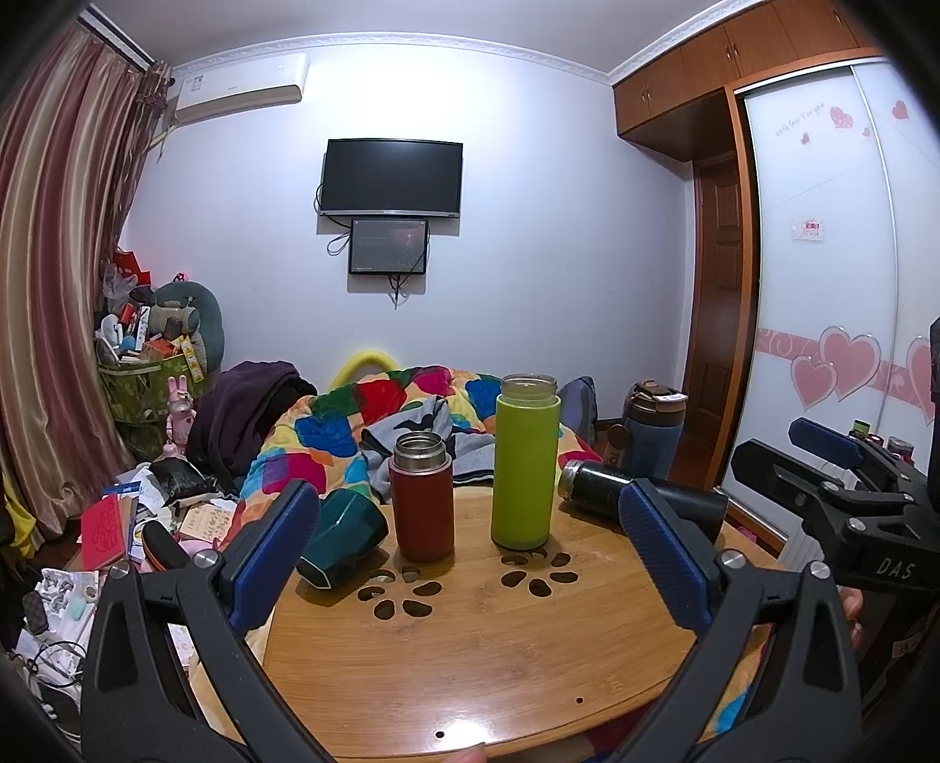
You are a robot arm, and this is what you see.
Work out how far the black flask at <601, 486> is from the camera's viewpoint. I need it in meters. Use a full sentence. The distance between the lens and the black flask at <601, 486> is 0.392 meters.
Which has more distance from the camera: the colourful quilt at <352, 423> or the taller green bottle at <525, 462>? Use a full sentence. Between the taller green bottle at <525, 462> and the colourful quilt at <352, 423>, the more distant from the lens is the colourful quilt.
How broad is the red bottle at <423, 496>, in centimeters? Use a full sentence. The width of the red bottle at <423, 496> is 5.9 centimeters.
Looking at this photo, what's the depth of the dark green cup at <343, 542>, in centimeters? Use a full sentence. The dark green cup at <343, 542> lies at roughly 28.9 centimeters from the camera.
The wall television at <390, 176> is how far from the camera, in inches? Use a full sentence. Measured from the camera, the wall television at <390, 176> is 65.6 inches away.
